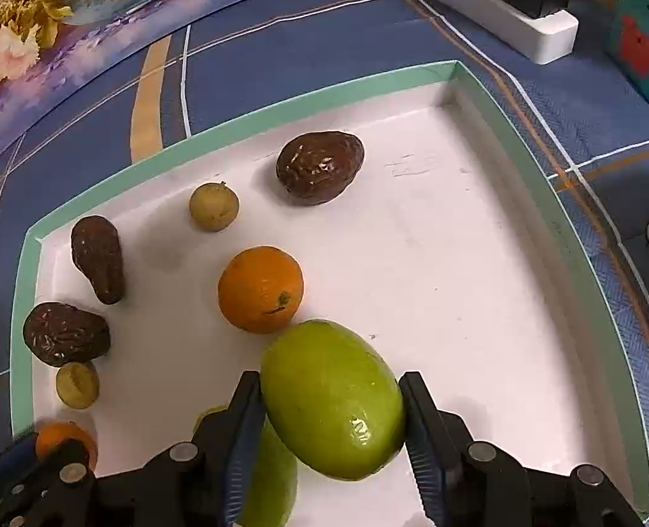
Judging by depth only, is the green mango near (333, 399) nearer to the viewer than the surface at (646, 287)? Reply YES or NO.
YES

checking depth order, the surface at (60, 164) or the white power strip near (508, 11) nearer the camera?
the white power strip near (508, 11)

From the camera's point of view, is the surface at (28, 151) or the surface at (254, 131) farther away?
the surface at (28, 151)

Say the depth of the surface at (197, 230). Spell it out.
nineteen centimetres

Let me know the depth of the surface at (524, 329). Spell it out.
fourteen centimetres

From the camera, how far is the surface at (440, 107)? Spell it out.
nineteen centimetres

